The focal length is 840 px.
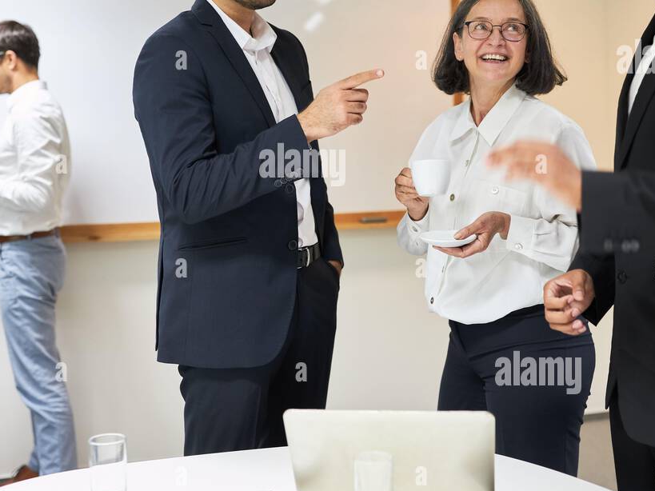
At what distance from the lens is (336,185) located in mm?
3713

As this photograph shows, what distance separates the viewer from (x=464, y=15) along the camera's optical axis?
6.88 feet

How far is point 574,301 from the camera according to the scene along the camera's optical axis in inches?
62.2

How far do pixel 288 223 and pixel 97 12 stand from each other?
74.4 inches

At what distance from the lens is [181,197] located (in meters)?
1.75

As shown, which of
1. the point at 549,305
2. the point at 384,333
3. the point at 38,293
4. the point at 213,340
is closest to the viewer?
the point at 549,305

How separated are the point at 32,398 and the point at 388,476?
237 centimetres

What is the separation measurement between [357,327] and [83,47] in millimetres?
1683

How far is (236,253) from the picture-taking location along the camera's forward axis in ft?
6.19

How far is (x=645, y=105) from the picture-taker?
56.3 inches

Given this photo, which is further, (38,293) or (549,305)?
(38,293)

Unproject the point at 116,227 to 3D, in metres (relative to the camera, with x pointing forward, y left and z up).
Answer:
(3.44, 0.87, 0.07)

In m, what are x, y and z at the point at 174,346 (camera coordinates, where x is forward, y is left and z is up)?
(1.89, 0.34, -0.23)

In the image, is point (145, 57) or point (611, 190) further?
point (145, 57)

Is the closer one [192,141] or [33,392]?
[192,141]

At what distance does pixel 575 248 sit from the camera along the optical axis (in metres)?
1.96

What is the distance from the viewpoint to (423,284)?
395cm

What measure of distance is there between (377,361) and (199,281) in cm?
208

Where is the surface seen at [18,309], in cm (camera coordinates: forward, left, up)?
(309, 114, -23)

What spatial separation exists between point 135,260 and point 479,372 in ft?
6.37

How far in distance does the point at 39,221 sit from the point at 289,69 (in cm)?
142

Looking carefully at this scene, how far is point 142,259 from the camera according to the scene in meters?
3.53

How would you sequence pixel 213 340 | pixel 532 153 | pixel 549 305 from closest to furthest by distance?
pixel 532 153 → pixel 549 305 → pixel 213 340
